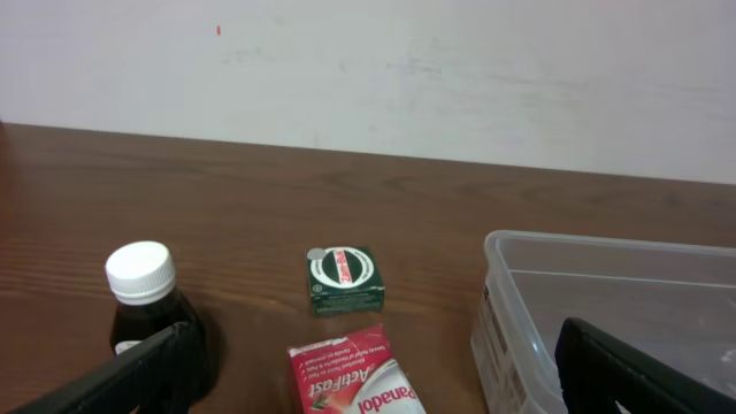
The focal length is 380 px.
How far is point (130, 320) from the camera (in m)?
0.200
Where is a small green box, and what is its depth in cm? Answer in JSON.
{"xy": [346, 283], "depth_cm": 32.1}
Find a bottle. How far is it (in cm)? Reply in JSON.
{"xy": [154, 306], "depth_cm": 20.1}
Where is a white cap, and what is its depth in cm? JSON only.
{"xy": [139, 266], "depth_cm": 19.4}
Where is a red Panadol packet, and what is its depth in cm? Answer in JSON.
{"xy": [351, 378], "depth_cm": 23.4}
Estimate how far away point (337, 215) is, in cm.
45.8
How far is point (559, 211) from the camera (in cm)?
51.9
